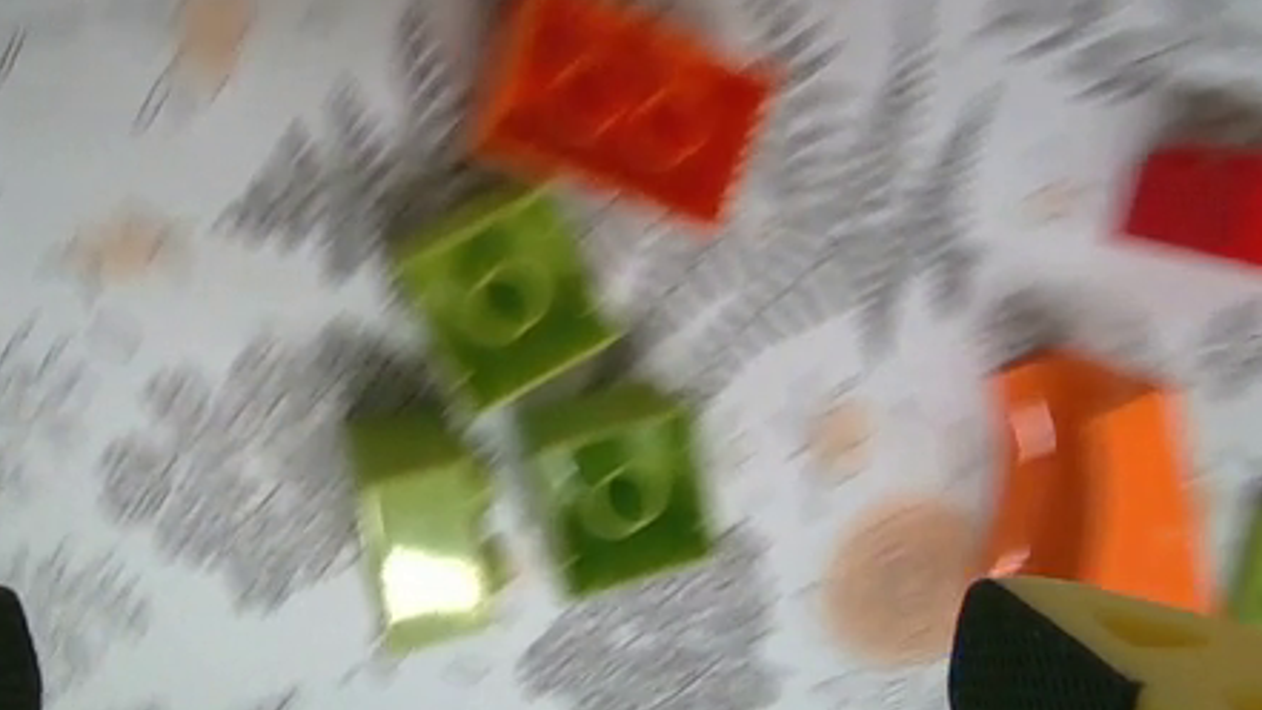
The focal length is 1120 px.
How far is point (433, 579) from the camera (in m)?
0.19
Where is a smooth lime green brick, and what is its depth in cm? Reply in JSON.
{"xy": [496, 279], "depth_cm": 19.8}
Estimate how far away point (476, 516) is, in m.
0.20
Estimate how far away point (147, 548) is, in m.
0.21
